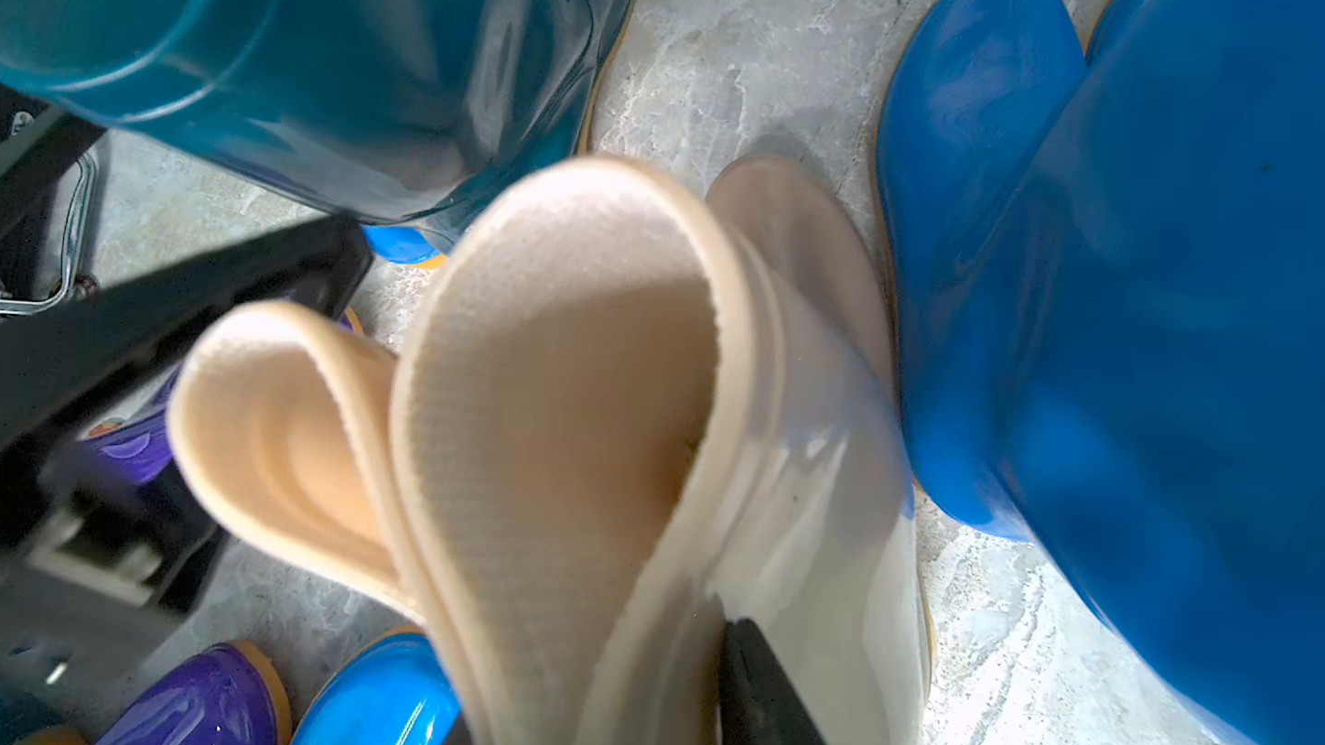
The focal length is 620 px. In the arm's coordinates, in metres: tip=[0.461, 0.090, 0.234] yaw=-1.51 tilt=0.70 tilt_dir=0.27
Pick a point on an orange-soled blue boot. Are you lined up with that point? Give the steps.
Orange-soled blue boot: at (374, 728)
Where the gripper would land if lowered vertically: (697, 514)
Gap right in the image ≈ -0.145 m
Gap up in the image ≈ -0.086 m
Image right, in the arm's axes = (cos(yaw), sin(yaw)) = (cos(-1.51), sin(-1.51)) = (0.061, -0.998)
Image up, in the arm's axes = (-sin(yaw), cos(yaw)) = (0.998, 0.061)
Move = gap right × image right + gap up × image up = -0.145 × (0.061, -0.998) + (-0.086) × (0.998, 0.061) = (-0.095, 0.139) m
Target = tip + move = (0.461, 0.090) + (-0.095, 0.139) = (0.366, 0.229) m
Distance to move = √((-0.095)² + 0.139²) = 0.168 m
Lined up (within 0.02 m)? 0.168 ≥ 0.02, so no
